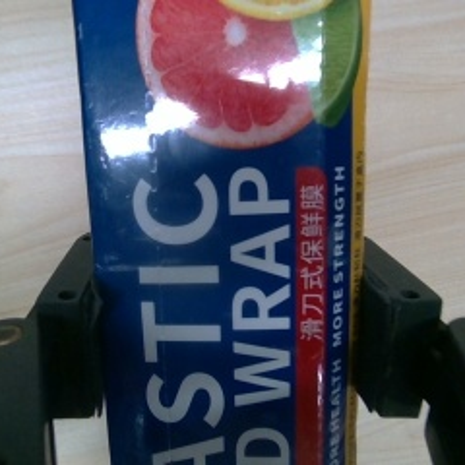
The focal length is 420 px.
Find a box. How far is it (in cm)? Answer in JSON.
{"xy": [223, 82], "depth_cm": 6.8}
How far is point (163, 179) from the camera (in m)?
0.07
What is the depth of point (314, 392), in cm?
7.6
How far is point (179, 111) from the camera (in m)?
0.07
